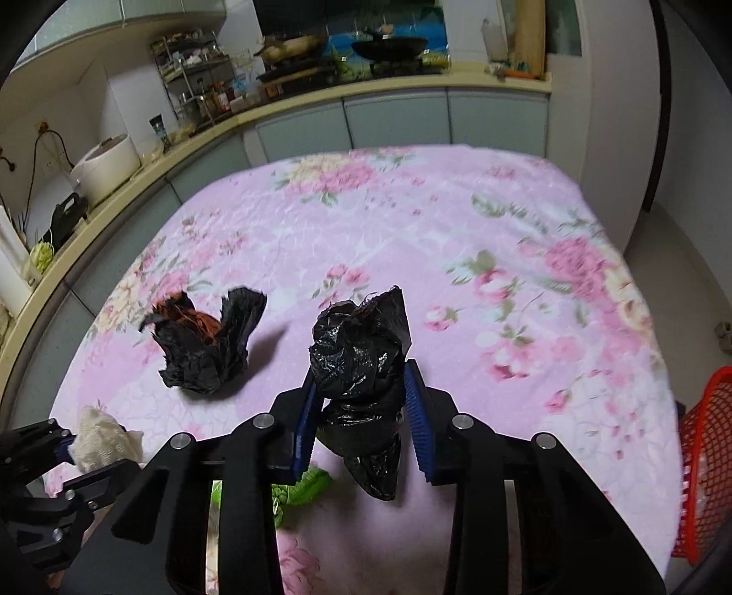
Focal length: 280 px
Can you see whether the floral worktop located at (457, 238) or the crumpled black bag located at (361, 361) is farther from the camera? The floral worktop.
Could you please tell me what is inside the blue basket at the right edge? The basket at the right edge is red, not blue.
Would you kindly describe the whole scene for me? A table with a pink floral cover stands in a kitchen, with a black gripper holding a shiny black plastic bundle in front of it. Another crumpled black item, a bright green item and a wadded cream item are also nearby. Behind the table, a curved counter with pale cabinets holds pans, a rack and a white appliance.
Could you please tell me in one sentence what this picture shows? A gripper is holding a crumpled black plastic bundle over a table with a pink floral cover, with a kitchen counter in the background.
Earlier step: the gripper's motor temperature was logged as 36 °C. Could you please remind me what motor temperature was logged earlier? It was 36 °C.
